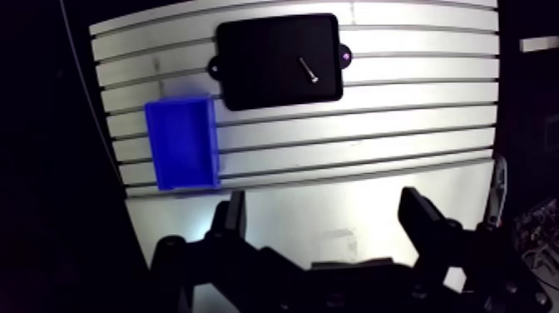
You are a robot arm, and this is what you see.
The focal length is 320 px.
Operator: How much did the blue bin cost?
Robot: The photo doesn't show what the blue bin cost, so I can't tell.
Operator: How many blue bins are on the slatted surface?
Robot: There is one blue bin on the slatted surface.
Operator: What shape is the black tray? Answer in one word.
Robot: Rectangular
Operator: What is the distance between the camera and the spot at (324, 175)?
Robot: The spot at (324, 175) appears at a camera distance of 59.8 cm.
